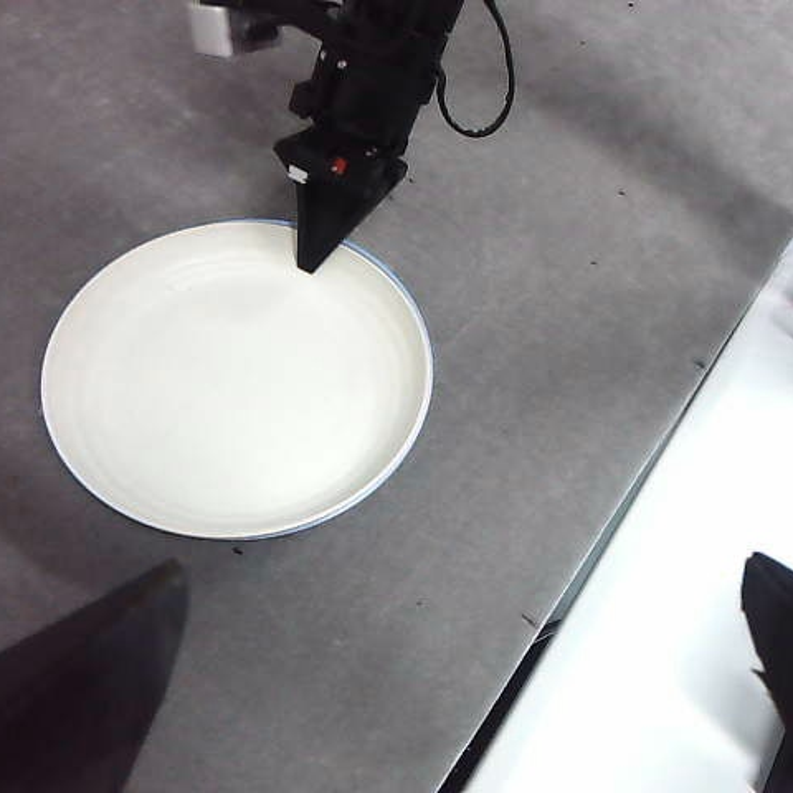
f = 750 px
width of the white plate near (233, 395) (inches)	8.2
camera-to-white plate near (233, 395) distance (inches)	17.1
